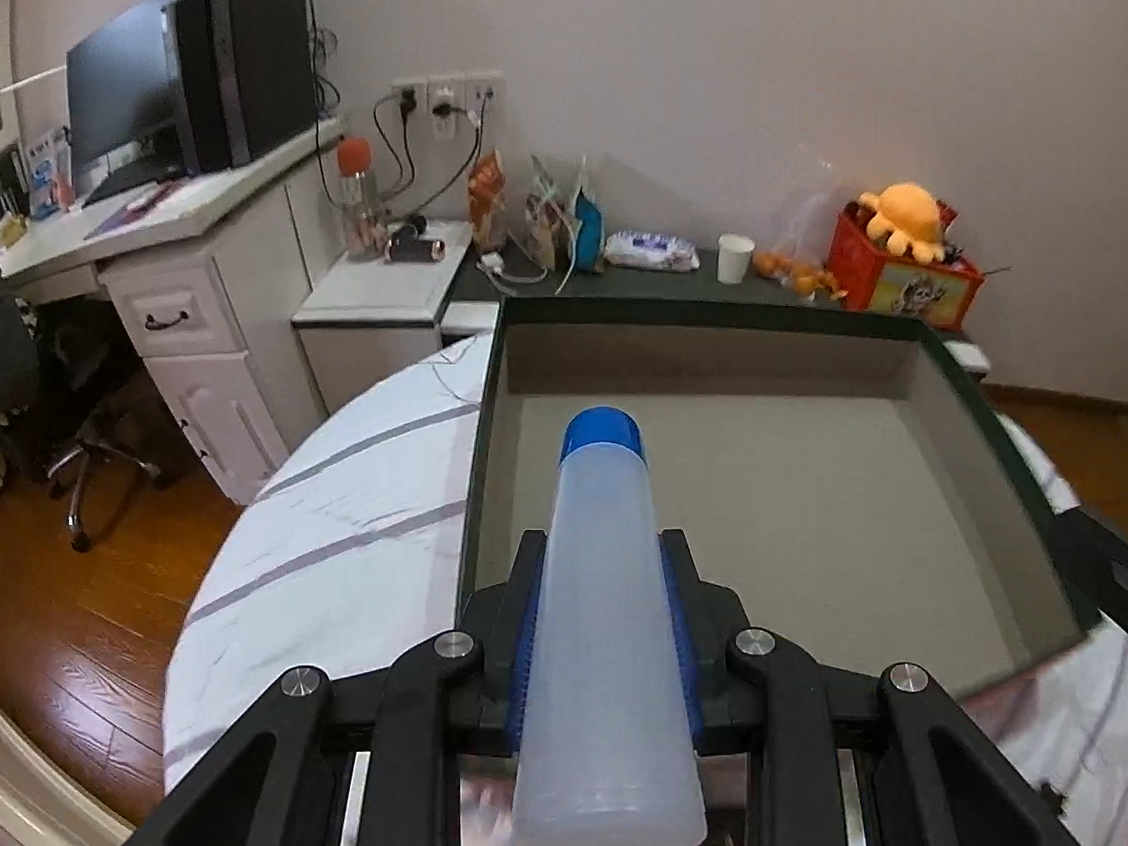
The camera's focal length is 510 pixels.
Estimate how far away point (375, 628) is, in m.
0.19
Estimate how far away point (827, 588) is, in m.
0.22
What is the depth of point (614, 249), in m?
1.05
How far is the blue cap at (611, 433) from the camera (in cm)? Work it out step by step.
Physical size ≈ 2.3 cm
Edges: (565, 434), (639, 433)
Apparent size = √((639 − 565)² + (434 − 433)²) = 74 px
Distance from the camera = focal length × physical size ÷ apparent size = 510 × 2.3 ÷ 74 = 15.9 cm
